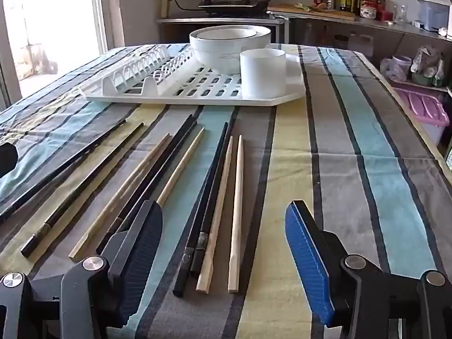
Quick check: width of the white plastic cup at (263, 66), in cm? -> 6.4 centimeters.
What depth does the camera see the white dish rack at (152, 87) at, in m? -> 0.432 meters.
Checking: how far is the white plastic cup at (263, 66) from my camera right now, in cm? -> 38.4 centimeters.
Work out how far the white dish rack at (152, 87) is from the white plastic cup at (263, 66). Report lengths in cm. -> 17.3 centimeters.
